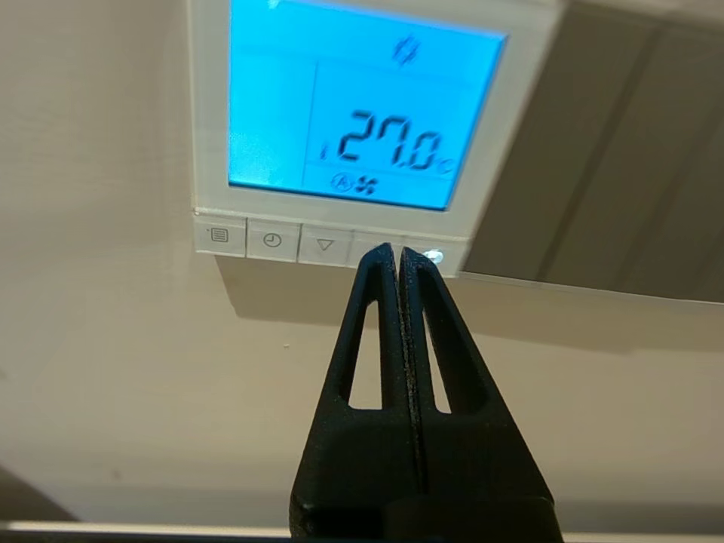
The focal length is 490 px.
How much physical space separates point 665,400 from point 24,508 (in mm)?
366

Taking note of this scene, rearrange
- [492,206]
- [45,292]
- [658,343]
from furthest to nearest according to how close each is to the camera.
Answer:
[658,343]
[45,292]
[492,206]

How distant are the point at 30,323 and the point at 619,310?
23.8 cm

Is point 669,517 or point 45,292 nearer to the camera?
point 45,292

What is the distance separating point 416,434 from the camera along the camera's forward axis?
7.9 centimetres

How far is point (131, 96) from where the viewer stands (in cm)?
13.6

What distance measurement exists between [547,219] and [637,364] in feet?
0.387

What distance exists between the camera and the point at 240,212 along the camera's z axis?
0.143 metres

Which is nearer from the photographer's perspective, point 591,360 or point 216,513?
point 591,360

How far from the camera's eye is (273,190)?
0.139 metres

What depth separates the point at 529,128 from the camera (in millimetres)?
137

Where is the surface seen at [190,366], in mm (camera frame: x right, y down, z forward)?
(-75, 41, 211)

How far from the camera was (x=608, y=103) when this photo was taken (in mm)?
133

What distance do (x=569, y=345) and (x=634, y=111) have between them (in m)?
0.113

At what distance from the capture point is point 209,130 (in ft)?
0.417

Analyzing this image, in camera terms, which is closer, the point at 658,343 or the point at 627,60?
the point at 627,60

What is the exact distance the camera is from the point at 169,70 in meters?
0.132

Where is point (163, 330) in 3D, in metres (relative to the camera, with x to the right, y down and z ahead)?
(-0.080, 0.024, 0.196)

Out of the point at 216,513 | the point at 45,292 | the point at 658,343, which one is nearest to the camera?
the point at 45,292

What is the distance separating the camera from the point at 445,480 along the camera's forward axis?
7.1cm

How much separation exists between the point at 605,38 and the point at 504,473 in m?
0.110

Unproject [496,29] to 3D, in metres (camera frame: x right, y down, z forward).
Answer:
(0.032, -0.057, 0.117)

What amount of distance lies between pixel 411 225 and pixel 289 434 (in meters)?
0.149
